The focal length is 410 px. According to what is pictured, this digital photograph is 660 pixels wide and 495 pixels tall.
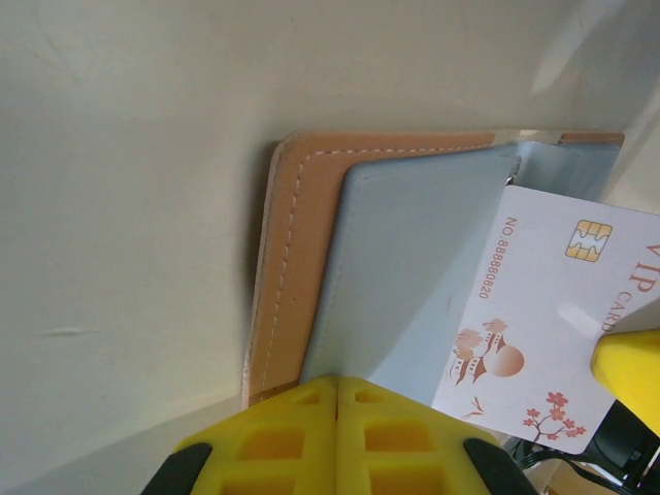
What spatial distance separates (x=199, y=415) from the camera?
7.7 centimetres

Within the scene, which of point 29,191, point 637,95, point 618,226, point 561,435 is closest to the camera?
point 29,191

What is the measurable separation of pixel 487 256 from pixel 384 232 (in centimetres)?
5.5

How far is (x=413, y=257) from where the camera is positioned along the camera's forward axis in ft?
0.301

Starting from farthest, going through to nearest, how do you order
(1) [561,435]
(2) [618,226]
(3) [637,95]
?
(3) [637,95] → (1) [561,435] → (2) [618,226]

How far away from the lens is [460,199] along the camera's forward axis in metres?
0.096

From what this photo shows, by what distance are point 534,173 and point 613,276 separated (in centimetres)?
3.7

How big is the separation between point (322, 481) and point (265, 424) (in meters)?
0.019

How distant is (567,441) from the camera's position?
5.25 inches

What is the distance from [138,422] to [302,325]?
33 millimetres

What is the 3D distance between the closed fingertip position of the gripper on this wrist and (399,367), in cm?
2.4

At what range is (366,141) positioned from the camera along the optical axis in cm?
6.8

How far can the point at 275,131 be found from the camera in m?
0.062

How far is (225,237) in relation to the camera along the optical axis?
0.064 m

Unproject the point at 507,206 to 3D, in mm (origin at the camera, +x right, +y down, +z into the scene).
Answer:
(50, -11, 115)

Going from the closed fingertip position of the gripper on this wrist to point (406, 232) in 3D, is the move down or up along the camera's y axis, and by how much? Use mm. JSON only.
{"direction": "up", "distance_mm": 38}

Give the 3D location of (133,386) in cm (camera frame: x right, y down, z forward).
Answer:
(-3.2, 2.2, 6.5)

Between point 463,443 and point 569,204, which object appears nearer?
point 463,443

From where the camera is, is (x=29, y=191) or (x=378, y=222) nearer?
(x=29, y=191)

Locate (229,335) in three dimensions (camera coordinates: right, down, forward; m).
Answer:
(-0.018, 0.016, 0.074)

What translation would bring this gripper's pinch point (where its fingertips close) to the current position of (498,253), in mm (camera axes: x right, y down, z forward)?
(48, -33, 26)

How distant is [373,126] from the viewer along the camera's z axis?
7.5cm

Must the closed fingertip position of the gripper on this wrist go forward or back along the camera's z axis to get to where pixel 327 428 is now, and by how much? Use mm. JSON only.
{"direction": "back", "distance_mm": 25}

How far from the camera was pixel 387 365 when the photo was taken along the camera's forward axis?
0.105 meters

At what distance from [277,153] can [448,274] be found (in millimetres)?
65

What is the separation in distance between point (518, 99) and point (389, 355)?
0.074m

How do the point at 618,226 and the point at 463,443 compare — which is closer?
the point at 463,443
